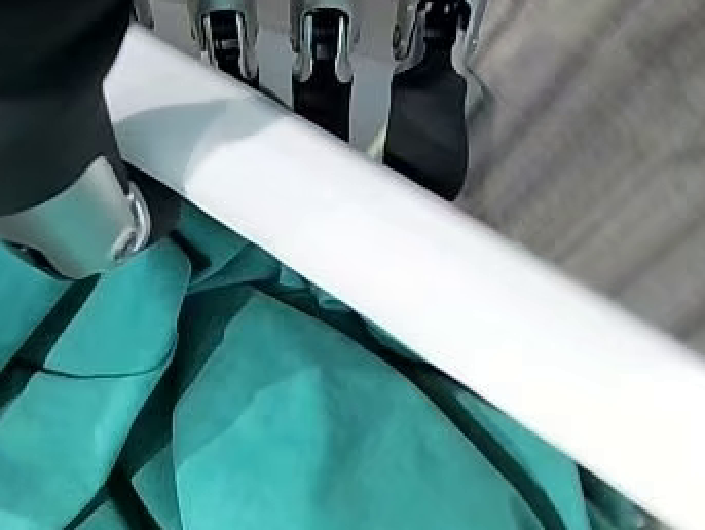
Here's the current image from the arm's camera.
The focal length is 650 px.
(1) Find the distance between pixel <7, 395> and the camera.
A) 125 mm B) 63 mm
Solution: A) 125 mm
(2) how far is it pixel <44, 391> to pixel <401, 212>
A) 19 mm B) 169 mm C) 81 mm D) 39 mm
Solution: C) 81 mm
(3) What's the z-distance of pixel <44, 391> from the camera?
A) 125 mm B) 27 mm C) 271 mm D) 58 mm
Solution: A) 125 mm
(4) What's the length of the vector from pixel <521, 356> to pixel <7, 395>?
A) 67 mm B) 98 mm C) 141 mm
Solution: B) 98 mm
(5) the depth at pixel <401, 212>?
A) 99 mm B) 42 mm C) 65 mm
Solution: A) 99 mm
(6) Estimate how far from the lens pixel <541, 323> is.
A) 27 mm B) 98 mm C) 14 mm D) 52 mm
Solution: B) 98 mm
